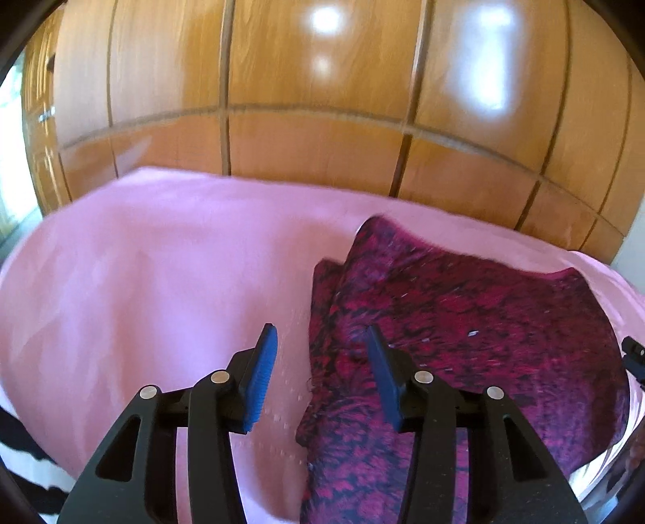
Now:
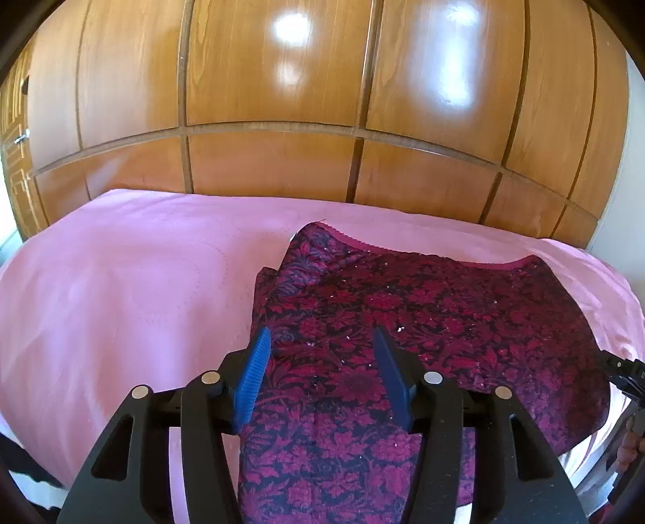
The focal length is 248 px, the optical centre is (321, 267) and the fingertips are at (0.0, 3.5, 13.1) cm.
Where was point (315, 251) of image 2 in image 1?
[382, 246]
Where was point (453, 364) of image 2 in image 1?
[518, 370]
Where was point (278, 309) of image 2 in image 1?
[352, 306]
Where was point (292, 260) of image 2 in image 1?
[362, 255]
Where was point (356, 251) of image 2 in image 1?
[419, 249]
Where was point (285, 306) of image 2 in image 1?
[359, 303]
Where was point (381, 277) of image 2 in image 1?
[448, 278]
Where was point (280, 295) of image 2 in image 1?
[353, 291]
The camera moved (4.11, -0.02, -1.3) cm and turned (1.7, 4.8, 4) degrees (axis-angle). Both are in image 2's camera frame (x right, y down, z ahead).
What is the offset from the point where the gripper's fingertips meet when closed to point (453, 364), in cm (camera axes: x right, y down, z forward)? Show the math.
Match in image 1: (518, 370)
Lens distortion: too large to triangulate
Depth ≈ 14.2 cm
Right of the camera ≈ 9.0 cm
Down from the camera ≈ 6.6 cm
From the fingertips = (right, down, depth) - fingertips = (9.0, 6.6, 14.2) - (0.0, 3.5, 13.1) = (9.0, 3.1, 1.1) cm
Is that point where the fingertips would close? no
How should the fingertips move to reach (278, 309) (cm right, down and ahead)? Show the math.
Match in image 1: (352, 306)
Lens distortion: small
With the camera's turn undone = (352, 306) rotated by (-1.7, -4.8, -4) degrees = (334, 312)
Disparity in x = 334 - 278 = 56 px
Pixels from centre = 334 - 321 = 13 px
Depth = (focal length · move right - pixels from centre · move ahead) / disparity = (248 · 4.11 - 13 · (-1.3)) / 56 = (1019.28 - (-16.9)) / 56 = 1036.18 / 56 = 18.5 cm
Right of the camera ≈ -3.4 cm
Down from the camera ≈ 3.2 cm
From the fingertips = (right, down, depth) - fingertips = (-3.4, 3.2, 18.5) - (0.0, 3.5, 13.1) = (-3.4, -0.3, 5.4) cm
Is that point where the fingertips would close? no
